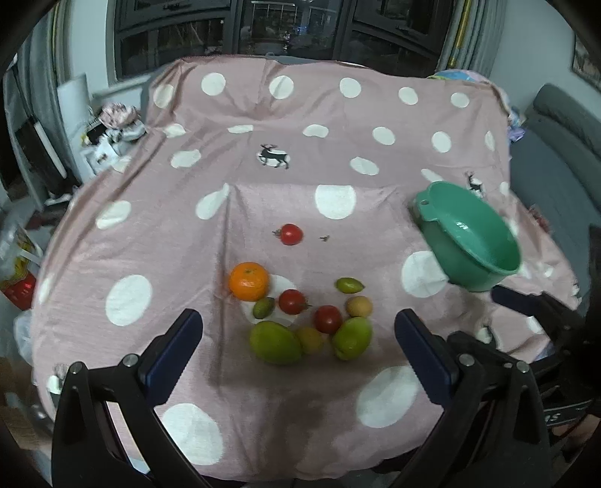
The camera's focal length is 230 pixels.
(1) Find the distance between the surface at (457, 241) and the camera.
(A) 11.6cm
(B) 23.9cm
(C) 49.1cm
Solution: (B)
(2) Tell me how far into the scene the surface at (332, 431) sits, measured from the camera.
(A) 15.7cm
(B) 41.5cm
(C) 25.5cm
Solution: (A)
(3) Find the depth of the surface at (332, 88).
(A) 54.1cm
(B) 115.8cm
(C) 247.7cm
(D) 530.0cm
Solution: (A)
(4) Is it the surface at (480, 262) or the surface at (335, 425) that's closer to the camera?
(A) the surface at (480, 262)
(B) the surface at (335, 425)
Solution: (B)
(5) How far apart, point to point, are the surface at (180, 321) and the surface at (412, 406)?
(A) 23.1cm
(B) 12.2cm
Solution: (A)
